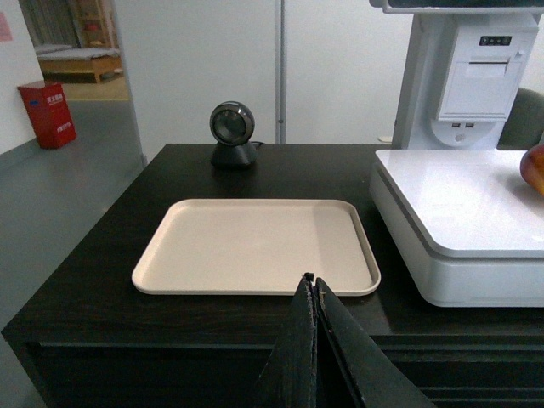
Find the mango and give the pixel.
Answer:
(535, 170)

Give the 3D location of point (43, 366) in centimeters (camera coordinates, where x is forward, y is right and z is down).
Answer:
(38.6, -26.8, 17.8)

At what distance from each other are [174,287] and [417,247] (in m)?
0.291

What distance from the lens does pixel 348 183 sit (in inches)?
26.55

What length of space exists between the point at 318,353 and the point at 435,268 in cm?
30.8

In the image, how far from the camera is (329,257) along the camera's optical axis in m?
0.467

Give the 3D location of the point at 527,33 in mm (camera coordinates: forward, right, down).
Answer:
(531, 383, -275)

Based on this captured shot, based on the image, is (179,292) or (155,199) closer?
(179,292)

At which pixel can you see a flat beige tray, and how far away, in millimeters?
(256, 242), 499 millimeters

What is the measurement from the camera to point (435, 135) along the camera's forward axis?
0.633m

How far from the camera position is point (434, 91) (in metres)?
0.596

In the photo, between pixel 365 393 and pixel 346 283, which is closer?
pixel 365 393

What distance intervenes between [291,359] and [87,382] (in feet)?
1.425

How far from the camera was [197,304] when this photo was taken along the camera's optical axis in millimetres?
400

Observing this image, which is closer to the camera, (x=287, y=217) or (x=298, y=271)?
(x=298, y=271)

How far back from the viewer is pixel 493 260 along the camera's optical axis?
34.7cm

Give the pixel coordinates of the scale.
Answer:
[450, 213]

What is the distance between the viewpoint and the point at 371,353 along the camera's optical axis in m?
0.070

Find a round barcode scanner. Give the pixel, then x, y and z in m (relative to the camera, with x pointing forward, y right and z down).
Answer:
(231, 133), at (0.718, -0.102, -0.163)

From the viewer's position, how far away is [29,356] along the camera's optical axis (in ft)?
1.244

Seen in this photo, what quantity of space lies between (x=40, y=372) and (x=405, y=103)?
705 mm
